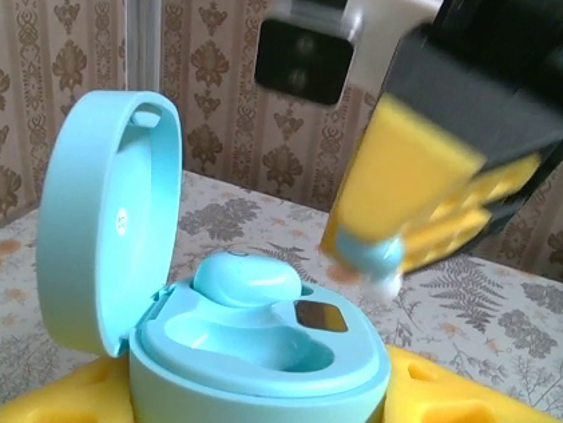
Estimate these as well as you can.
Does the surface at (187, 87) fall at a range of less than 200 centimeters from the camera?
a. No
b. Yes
b
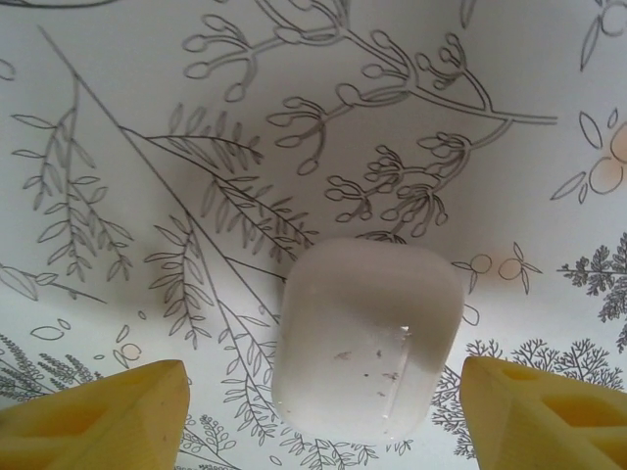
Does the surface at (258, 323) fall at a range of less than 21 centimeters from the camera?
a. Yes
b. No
a
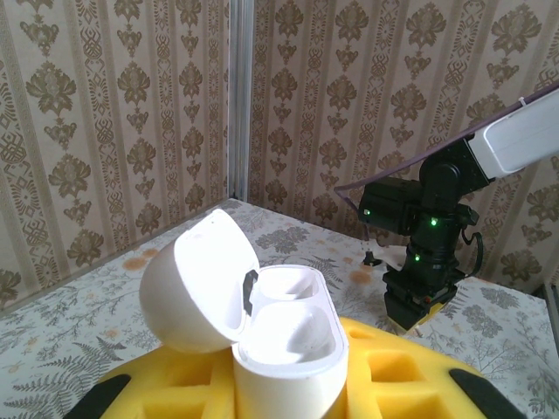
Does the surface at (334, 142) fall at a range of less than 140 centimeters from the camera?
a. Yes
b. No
a
